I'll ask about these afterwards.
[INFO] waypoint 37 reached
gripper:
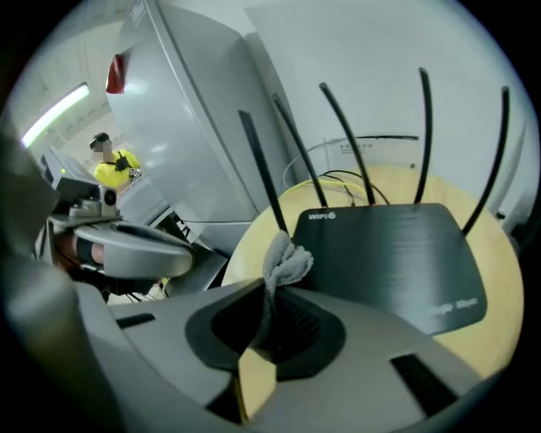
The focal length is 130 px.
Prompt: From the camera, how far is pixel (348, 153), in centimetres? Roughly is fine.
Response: 37

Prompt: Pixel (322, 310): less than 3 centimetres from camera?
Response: no

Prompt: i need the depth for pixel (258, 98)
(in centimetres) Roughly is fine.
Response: 45

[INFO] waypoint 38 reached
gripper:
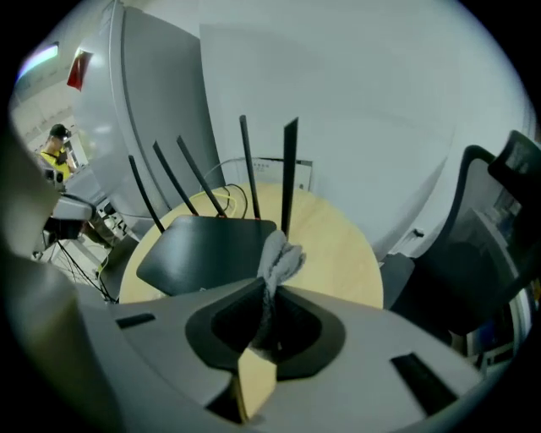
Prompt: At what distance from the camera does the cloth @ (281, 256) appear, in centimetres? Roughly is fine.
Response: 11

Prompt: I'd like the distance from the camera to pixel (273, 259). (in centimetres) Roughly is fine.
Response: 11

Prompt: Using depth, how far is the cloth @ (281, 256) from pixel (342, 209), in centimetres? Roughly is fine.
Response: 49

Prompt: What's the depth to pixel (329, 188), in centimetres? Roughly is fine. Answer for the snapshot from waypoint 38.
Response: 46

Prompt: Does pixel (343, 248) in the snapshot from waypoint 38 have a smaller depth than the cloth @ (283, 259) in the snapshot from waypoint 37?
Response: no

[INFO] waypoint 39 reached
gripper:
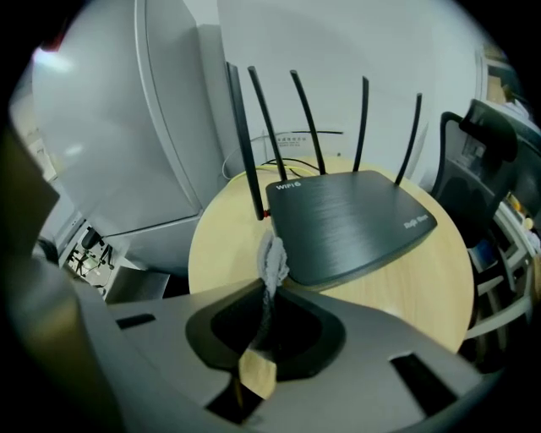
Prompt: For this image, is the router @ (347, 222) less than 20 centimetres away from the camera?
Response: yes

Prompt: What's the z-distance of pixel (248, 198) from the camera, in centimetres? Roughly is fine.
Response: 27

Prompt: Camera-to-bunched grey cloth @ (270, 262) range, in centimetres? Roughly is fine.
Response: 11

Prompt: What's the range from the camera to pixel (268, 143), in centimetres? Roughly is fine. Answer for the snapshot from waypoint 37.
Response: 52

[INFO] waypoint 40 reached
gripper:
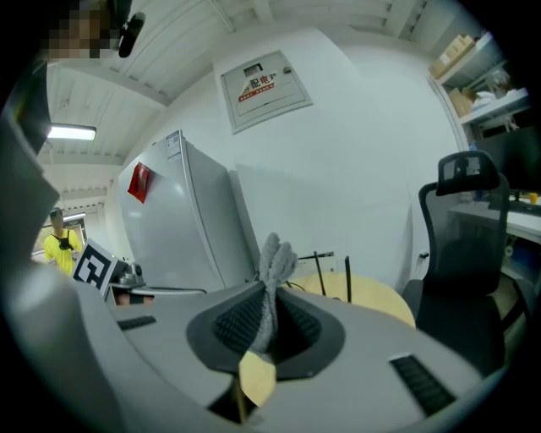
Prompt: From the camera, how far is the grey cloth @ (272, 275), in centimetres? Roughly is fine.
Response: 10

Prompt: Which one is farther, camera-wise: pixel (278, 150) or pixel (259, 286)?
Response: pixel (278, 150)

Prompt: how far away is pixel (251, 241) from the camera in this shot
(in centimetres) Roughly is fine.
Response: 97

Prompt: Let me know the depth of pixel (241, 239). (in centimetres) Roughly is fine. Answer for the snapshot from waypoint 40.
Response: 90

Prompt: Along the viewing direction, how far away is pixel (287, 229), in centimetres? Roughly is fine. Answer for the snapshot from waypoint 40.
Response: 68

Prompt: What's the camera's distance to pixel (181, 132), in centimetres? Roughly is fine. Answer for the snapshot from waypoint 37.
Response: 25

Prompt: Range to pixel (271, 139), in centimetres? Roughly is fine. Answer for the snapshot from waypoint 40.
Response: 64

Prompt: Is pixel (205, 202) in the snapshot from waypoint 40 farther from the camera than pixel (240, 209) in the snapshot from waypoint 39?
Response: yes

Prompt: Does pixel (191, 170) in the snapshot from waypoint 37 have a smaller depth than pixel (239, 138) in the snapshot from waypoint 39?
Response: no

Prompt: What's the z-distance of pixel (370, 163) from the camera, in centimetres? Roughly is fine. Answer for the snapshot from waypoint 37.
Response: 34

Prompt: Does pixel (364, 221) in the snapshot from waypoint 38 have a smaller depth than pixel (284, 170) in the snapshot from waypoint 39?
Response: no

